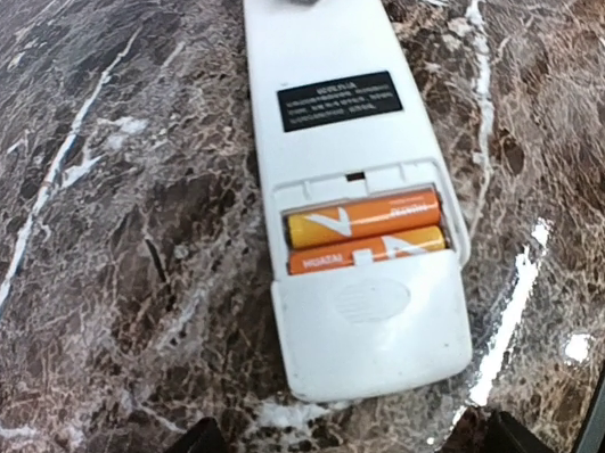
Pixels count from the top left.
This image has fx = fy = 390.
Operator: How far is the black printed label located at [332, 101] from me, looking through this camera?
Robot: Its depth is about 11.7 centimetres.
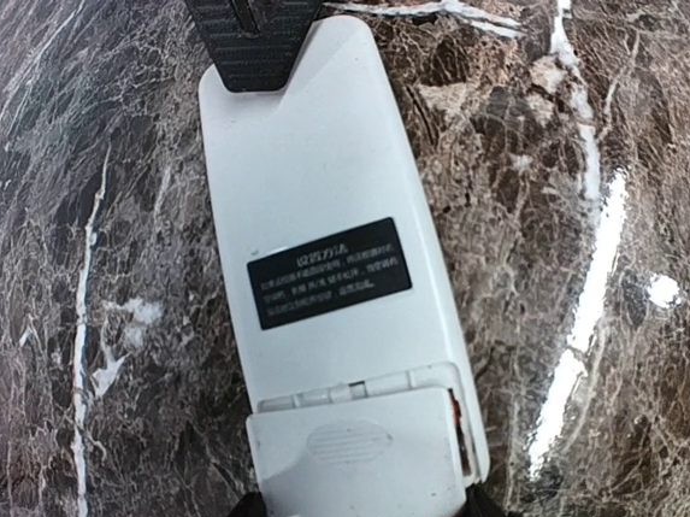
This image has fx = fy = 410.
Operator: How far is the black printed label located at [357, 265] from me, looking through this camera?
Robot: Its depth is about 9.2 centimetres.
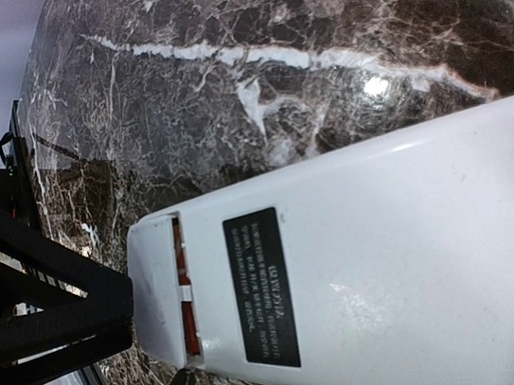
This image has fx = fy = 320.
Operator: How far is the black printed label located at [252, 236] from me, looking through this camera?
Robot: Its depth is about 7.6 centimetres.
